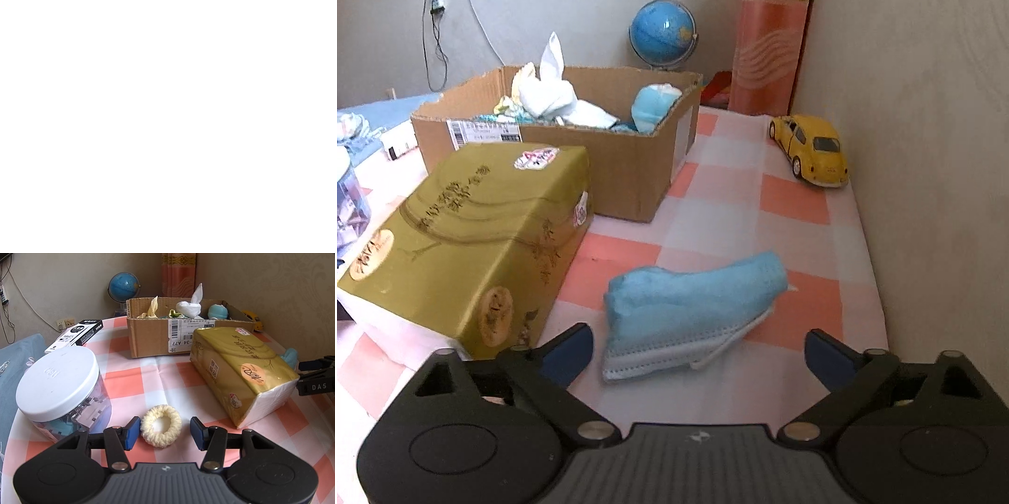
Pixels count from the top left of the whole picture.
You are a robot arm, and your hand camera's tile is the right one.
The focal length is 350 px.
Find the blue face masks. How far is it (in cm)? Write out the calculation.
Position in the image: (684, 317)
Opposite edges: (688, 273), (700, 365)
Span in the image = √((700 − 688)² + (365 − 273)²) = 93 px
Real span ≈ 3.9 cm
Distance from the camera = focal length × real span ÷ span in the image = 350 × 3.9 ÷ 93 = 14.7 cm
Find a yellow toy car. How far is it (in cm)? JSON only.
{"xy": [810, 150], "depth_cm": 27.6}
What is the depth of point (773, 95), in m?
0.74
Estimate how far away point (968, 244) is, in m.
0.12
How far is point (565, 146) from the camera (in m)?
0.19
